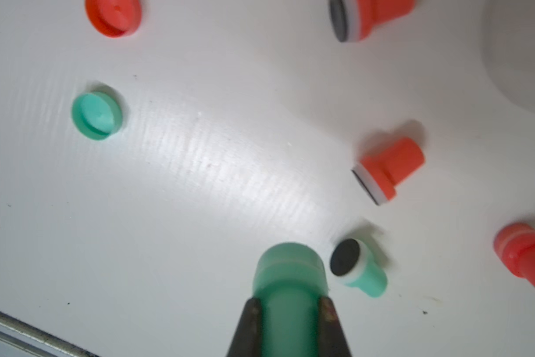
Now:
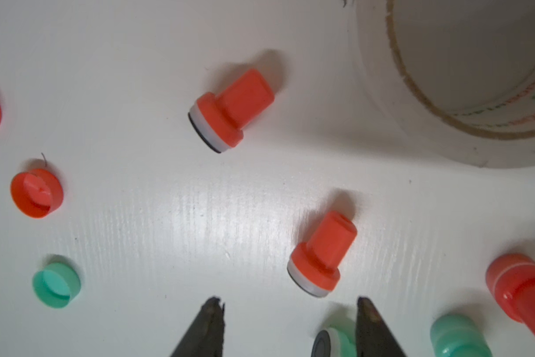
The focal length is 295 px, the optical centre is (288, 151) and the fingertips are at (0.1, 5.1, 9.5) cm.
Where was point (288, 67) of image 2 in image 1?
out of view
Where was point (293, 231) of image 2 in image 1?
[357, 143]
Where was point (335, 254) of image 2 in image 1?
[401, 172]
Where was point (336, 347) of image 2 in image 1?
[364, 255]
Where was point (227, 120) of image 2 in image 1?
[372, 11]
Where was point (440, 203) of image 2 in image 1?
[491, 164]
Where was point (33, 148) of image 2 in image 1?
out of view
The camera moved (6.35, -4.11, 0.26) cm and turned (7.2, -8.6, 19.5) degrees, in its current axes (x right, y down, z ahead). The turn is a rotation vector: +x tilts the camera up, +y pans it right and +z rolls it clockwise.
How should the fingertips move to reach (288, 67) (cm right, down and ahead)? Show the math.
Same point in image 1: out of view, so can't triangulate
Depth by eye ~ 14.1 cm
Right of the camera ~ 0.0 cm
Down from the camera ~ -3.7 cm
From the fingertips = (right, down, depth) - fingertips = (0.0, -3.7, 14.1) - (0.1, 5.1, 9.5) = (-0.1, -8.8, 4.6) cm
Is that point where the fingertips would close? no
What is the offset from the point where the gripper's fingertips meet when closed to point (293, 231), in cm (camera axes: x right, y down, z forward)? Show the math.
Same point in image 1: (357, 143)
Lens distortion: small
Without the rotation = (357, 143) rotated by (-7.2, 8.6, -19.5) degrees = (404, 149)
Parallax in x = 404 - 293 = 111 px
Pixels from centre = 404 - 288 = 116 px
Depth = (focal length * move right - pixels from centre * move ahead) / parallax = (295 * 6.35 - 116 * 0.26) / 111 = (1873.25 - 30.16) / 111 = 1843.09 / 111 = 16.6 cm
Right of the camera ~ 0.2 cm
Down from the camera ~ 4.2 cm
From the fingertips = (right, down, depth) - fingertips = (0.2, 4.2, 16.6) - (0.1, 5.1, 9.5) = (0.1, -0.9, 7.1) cm
Is that point where the fingertips would close? no
